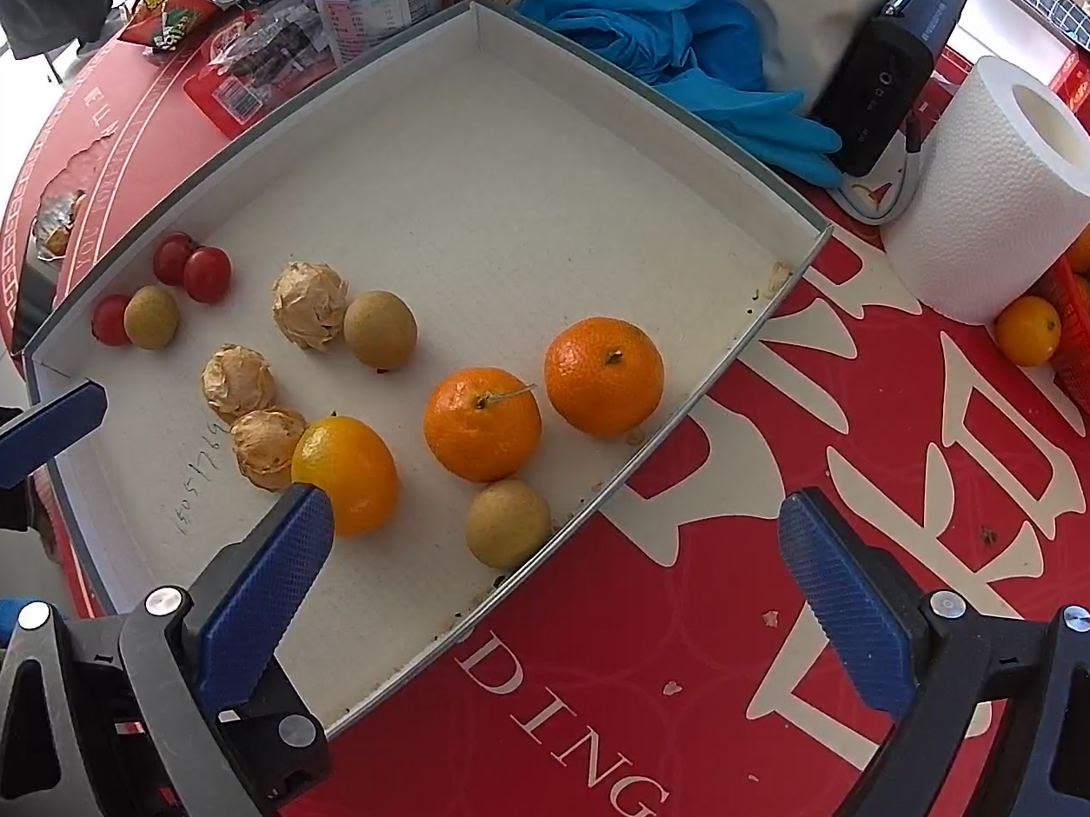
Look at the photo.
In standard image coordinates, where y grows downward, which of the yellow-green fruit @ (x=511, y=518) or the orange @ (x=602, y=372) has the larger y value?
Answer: the yellow-green fruit
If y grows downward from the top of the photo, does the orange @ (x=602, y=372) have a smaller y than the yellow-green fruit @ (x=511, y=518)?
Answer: yes
